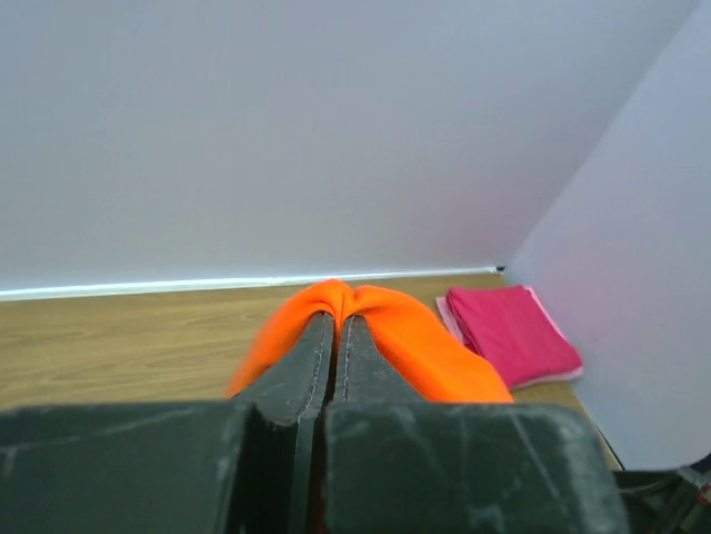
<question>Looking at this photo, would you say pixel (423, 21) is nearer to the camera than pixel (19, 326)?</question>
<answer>yes</answer>
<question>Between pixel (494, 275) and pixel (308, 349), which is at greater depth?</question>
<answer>pixel (494, 275)</answer>
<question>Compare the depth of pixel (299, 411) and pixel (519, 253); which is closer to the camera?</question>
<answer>pixel (299, 411)</answer>
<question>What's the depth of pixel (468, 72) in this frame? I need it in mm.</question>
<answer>619 millimeters</answer>
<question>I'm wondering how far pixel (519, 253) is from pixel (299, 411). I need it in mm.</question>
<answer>1018 millimeters</answer>
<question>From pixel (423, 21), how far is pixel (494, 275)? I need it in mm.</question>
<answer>619 millimeters</answer>
